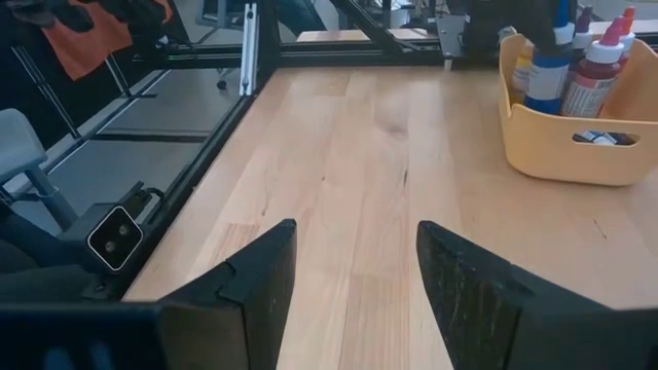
Operator: how much further forward from the fingertips to the round blue-capped food coloring bottle located at <551, 61>
A rough figure will do.
Robot: Projected onto the approach axis, the distance from the fingertips to the round blue-capped food coloring bottle located at <551, 61> comes to 27 cm.
Operator: From the jaws, how far left or right is the round blue-capped food coloring bottle located at <551, 61>? A rough figure will do.
Robot: For the fingers to line up with the round blue-capped food coloring bottle located at <551, 61>, the hand should shift 22 cm right.
Operator: Along the gripper frame's vertical axis, how far is the round blue-capped food coloring bottle located at <551, 61> from where the gripper points? A rough figure will do.
Robot: For the arm to point straight at the round blue-capped food coloring bottle located at <551, 61>, its up/down shift in the gripper's own frame is 5 cm up.
